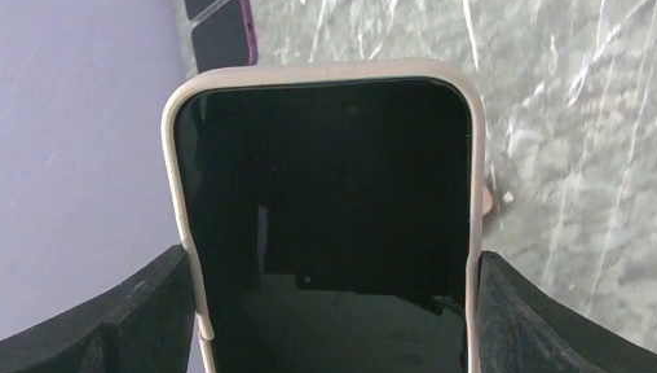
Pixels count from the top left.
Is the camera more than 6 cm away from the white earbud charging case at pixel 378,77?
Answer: not in frame
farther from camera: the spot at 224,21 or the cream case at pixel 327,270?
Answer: the spot at 224,21
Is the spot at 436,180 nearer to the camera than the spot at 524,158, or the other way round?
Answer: the spot at 436,180
